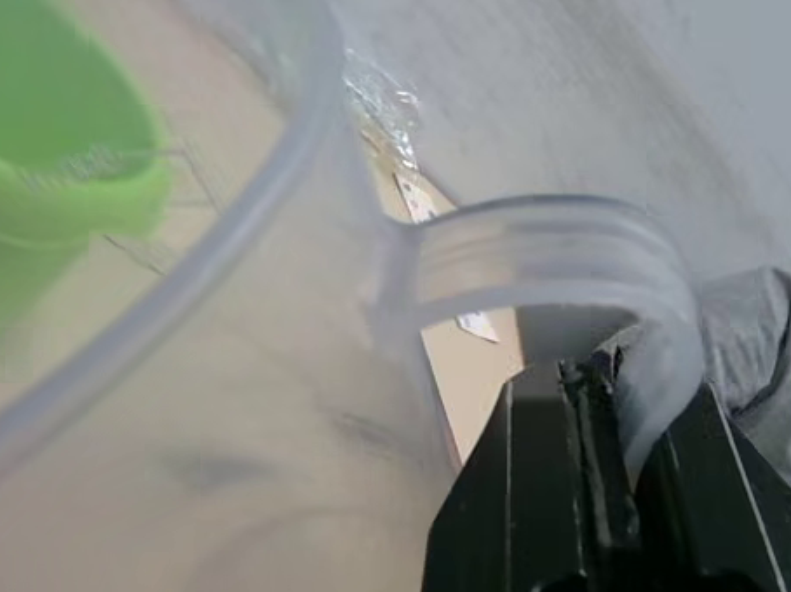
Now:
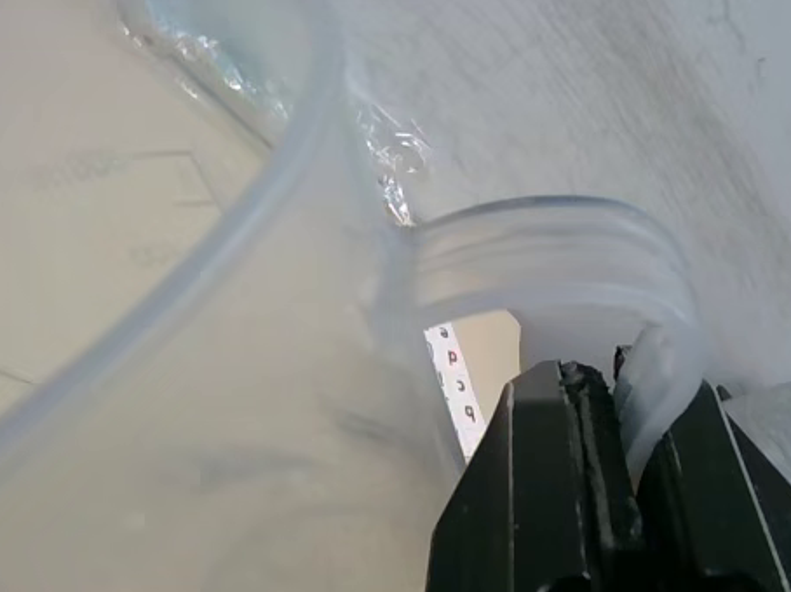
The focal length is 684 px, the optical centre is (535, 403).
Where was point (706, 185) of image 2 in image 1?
[652, 123]
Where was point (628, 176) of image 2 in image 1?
[587, 119]
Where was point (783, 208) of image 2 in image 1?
[717, 139]
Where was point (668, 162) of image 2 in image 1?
[619, 106]
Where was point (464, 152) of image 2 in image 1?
[452, 106]
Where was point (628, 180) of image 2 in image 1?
[588, 122]
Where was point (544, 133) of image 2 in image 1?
[517, 86]
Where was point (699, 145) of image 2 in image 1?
[644, 89]
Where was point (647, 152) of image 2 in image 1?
[602, 98]
